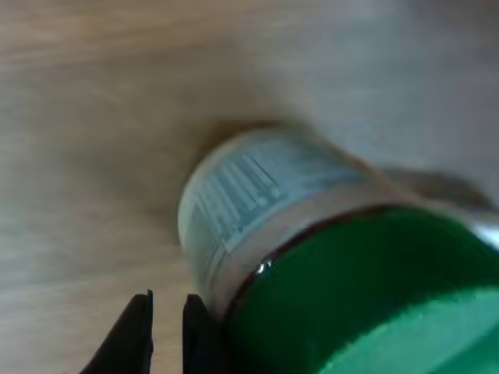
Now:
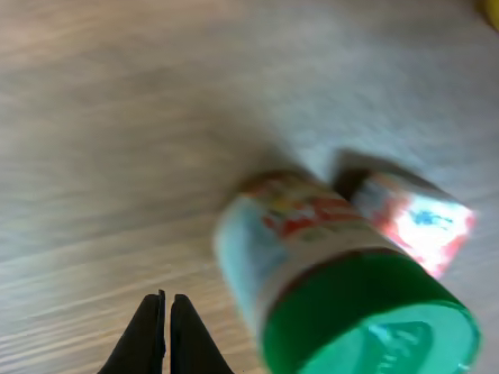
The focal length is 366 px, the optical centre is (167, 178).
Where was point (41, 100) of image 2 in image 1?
[132, 95]
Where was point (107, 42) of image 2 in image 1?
[221, 32]
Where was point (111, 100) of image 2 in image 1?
[213, 102]
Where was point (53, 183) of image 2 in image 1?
[128, 195]
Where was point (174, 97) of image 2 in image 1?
[284, 105]
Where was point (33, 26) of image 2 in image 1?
[140, 4]
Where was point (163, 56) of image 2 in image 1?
[281, 56]
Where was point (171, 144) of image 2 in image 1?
hidden
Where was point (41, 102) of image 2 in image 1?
[132, 97]
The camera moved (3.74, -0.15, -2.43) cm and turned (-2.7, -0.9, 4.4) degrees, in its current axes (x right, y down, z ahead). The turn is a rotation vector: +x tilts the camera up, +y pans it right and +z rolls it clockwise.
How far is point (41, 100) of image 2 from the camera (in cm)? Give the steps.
Same point in image 1: (132, 95)
Lens distortion: small
Without the rotation = (132, 95) rotated by (2.7, 0.9, -4.4) degrees = (130, 80)
Shift in x = 130 − 41 = 89 px
Pixels from centre = 130 − 167 = -37 px
Depth = (focal length × move right − pixels from centre × move ahead) ÷ shift = (366 × 3.74 − (-37) × (-2.43)) ÷ 89 = (1368.84 − 89.91) ÷ 89 = 1278.93 ÷ 89 = 14.4 cm
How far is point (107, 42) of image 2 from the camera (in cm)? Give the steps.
Same point in image 1: (221, 32)
Lens distortion: small
Without the rotation = (221, 32) rotated by (2.7, 0.9, -4.4) degrees = (216, 7)
Shift in x = 216 − 107 = 109 px
Pixels from centre = 216 − 167 = 49 px
Depth = (focal length × move right − pixels from centre × move ahead) ÷ shift = (366 × 3.74 − 49 × (-2.43)) ÷ 109 = (1368.84 − (-119.07)) ÷ 109 = 1487.91 ÷ 109 = 13.7 cm
